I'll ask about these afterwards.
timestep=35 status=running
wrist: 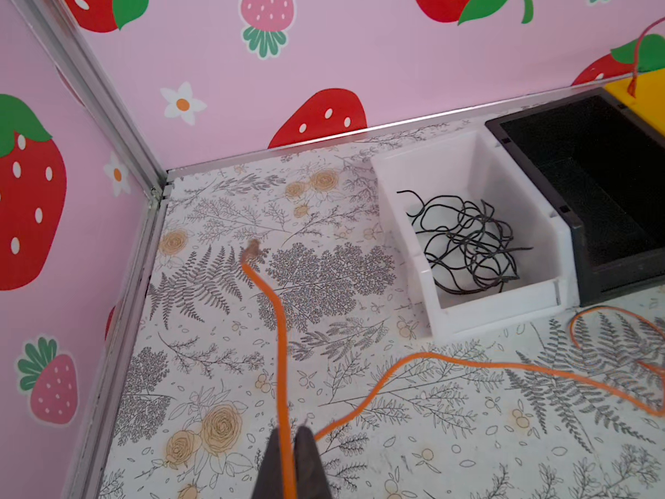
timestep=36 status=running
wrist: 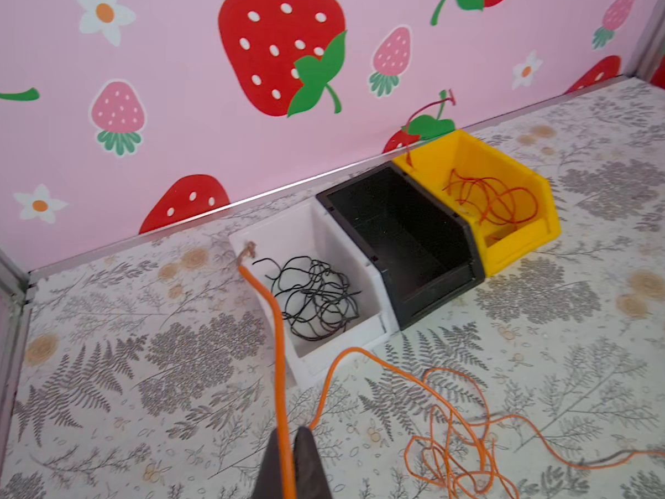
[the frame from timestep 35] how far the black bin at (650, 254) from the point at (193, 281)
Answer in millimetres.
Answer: ~438 mm
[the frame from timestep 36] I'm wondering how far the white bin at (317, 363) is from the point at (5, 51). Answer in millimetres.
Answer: ~467 mm
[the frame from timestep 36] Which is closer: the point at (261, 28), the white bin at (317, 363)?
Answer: The white bin at (317, 363)
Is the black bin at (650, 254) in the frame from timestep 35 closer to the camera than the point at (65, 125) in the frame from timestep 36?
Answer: Yes
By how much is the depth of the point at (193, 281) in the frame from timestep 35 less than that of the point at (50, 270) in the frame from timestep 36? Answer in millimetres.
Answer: 101 mm
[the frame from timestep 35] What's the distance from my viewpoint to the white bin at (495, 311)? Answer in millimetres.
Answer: ~327 mm
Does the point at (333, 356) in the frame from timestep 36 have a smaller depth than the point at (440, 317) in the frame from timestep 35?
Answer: No
